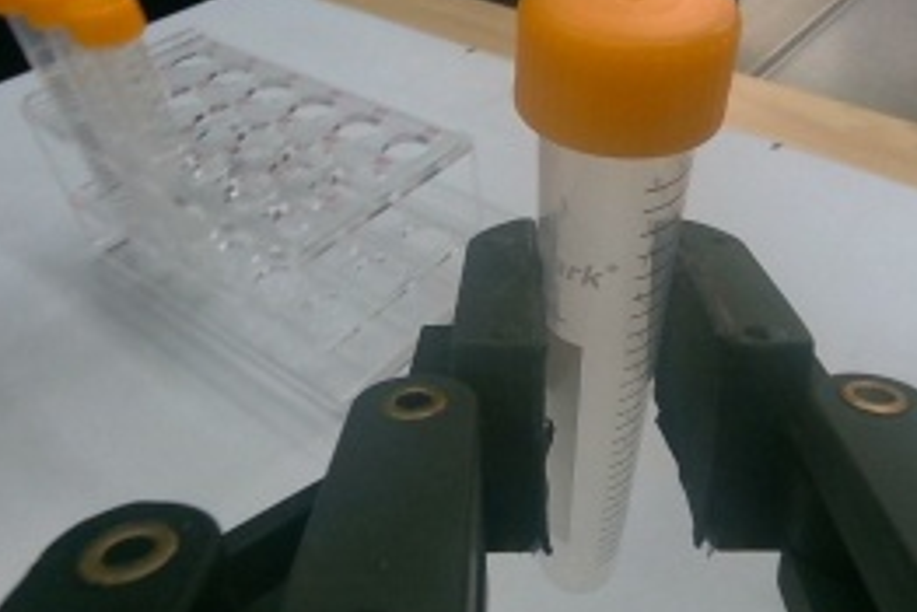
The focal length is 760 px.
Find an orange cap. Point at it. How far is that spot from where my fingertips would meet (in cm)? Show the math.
Where the fingertips would meet: pixel (605, 338), depth ≈ 11.2 cm
Orange cap: pixel (631, 22), depth ≈ 5.9 cm
Ahead = object depth − fingertip depth = 5.9 − 11.2 = -5.3 cm
Right of the fingertips ≈ -0.2 cm
Down from the fingertips ≈ -2.8 cm
Straight-line distance = √(ahead² + right² + down²) = √((-5.3)² + (-0.2)² + (-2.8)²) = 6.0 cm
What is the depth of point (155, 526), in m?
0.059
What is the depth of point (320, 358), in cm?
27.5
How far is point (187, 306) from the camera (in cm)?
30.4
